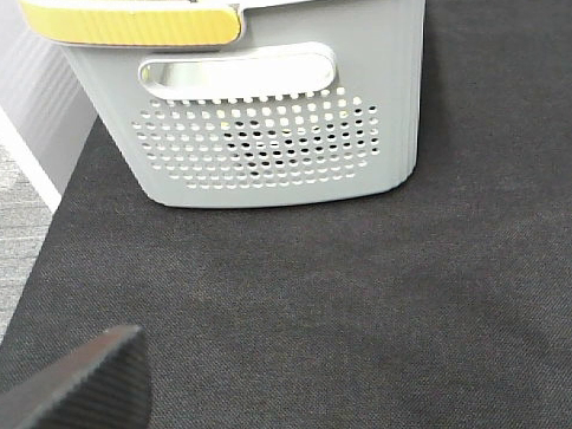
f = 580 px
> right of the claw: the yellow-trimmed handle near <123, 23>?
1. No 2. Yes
1. No
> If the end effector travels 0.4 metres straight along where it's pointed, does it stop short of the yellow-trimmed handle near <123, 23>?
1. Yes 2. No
2. No
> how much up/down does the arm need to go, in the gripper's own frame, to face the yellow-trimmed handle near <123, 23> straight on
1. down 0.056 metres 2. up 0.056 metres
2. up 0.056 metres
